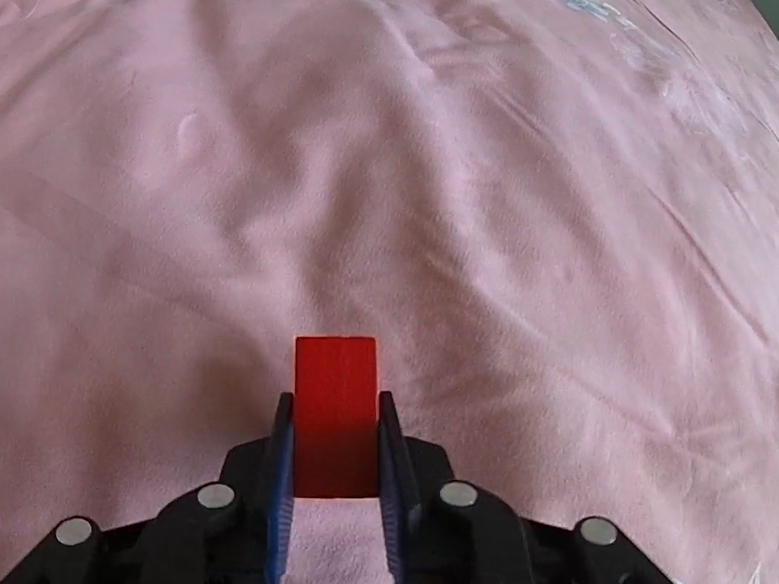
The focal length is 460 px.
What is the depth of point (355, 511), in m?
0.12
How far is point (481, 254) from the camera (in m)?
0.15
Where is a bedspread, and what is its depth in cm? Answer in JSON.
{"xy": [194, 97], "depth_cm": 18.2}
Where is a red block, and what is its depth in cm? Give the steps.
Pixel: (337, 383)
Endpoints: (336, 337), (336, 497)
Span in the image = 497 - 337 = 160 px
True span: about 3.9 cm
Distance = focal length * true span / span in the image = 460 * 3.9 / 160 = 11.2 cm
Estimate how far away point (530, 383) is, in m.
0.14
